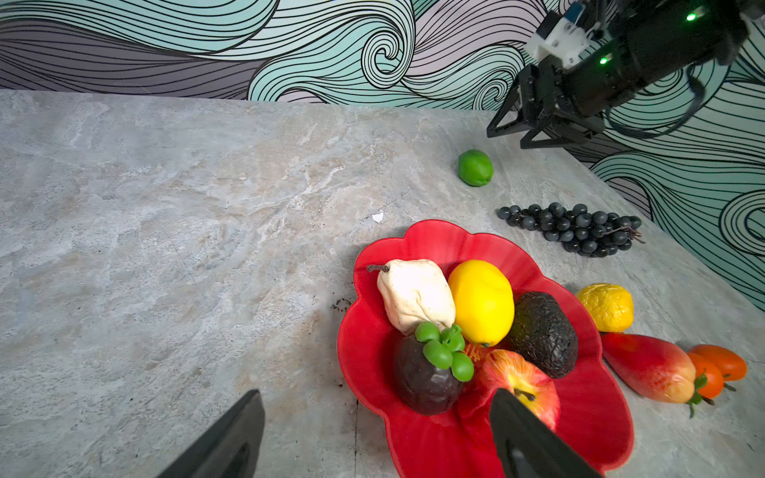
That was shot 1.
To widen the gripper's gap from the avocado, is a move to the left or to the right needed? left
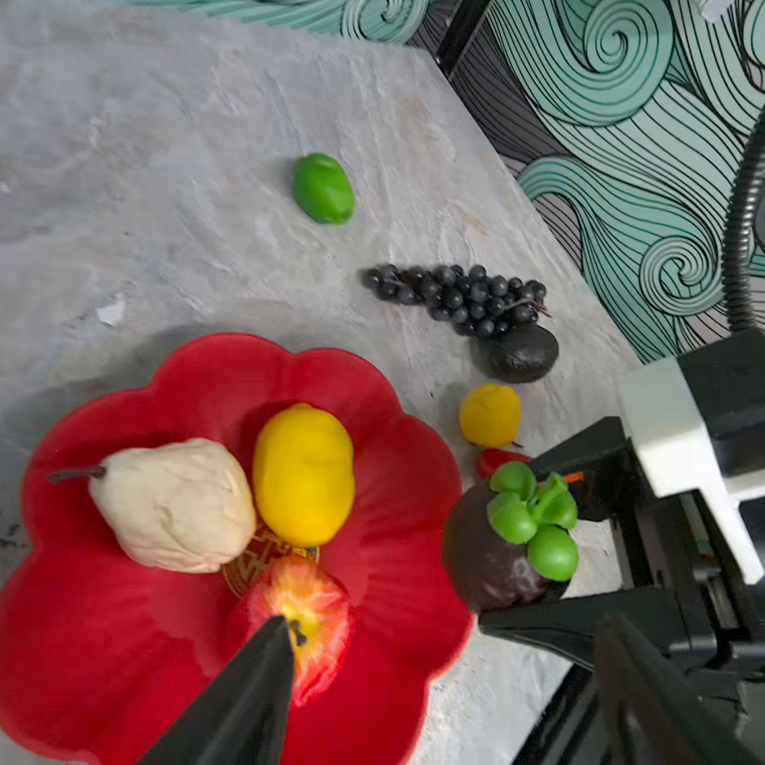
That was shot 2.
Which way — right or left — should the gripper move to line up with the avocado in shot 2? right
